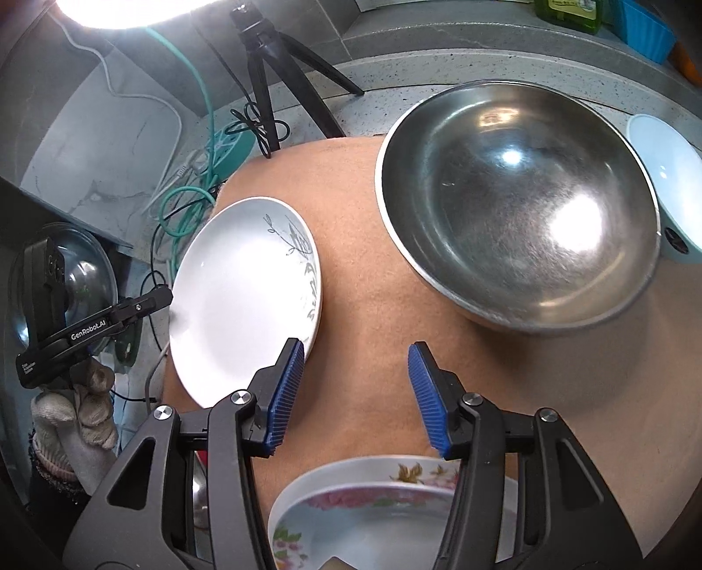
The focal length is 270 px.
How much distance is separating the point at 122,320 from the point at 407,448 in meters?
0.23

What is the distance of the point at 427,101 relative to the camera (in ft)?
0.41

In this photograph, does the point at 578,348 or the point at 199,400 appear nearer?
the point at 578,348

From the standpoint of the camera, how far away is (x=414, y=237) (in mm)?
116

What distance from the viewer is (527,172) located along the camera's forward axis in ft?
0.42

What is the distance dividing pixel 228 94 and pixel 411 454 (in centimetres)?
54.2

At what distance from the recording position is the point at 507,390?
126 millimetres

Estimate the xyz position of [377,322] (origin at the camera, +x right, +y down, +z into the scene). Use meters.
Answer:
(0.016, 0.028, 0.170)

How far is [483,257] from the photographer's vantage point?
0.13 m

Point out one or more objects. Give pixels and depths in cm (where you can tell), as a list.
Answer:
- tan mat [364,272]: 18.5 cm
- large steel bowl [518,197]: 12.8 cm
- floral dish [373,504]: 11.2 cm
- pale blue bowl [663,176]

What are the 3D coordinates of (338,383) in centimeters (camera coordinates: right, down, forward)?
(-1.0, 7.0, 16.8)

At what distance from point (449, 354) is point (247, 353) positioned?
0.15 m

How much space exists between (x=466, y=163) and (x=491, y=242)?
4.7 centimetres

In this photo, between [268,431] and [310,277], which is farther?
[310,277]

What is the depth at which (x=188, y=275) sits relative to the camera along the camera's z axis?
23.2 cm

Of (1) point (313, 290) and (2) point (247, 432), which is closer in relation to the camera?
(2) point (247, 432)

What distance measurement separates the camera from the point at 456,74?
237 mm

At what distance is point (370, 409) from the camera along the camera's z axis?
0.15 m
